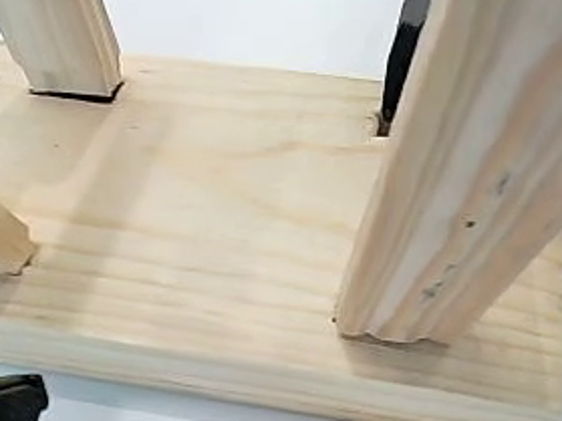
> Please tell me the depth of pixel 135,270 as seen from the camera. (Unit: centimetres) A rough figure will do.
Looks like 19 cm.
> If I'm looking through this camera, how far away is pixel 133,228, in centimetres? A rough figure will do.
About 20 cm.
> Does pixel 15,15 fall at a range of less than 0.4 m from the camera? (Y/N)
Y
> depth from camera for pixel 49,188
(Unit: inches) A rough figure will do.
9 in from the camera.
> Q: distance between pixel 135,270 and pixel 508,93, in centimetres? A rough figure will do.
Approximately 13 cm.
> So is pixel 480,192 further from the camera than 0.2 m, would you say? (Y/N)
N
